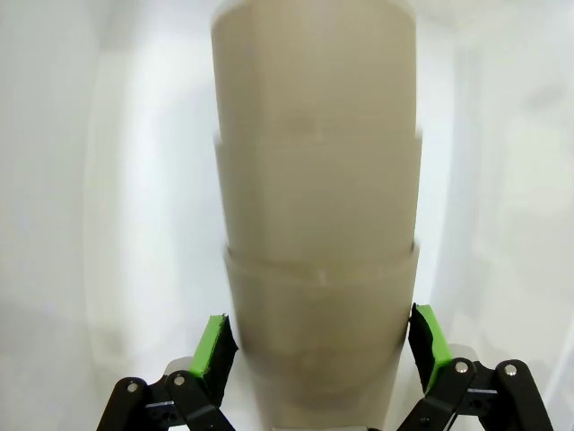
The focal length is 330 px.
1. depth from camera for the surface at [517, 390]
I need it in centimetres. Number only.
7
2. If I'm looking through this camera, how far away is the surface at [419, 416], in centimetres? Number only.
7
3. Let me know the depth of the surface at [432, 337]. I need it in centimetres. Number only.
10
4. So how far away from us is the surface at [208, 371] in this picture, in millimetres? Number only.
100
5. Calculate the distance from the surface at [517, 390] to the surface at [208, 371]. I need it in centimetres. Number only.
10
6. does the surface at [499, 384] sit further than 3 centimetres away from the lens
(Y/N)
Y
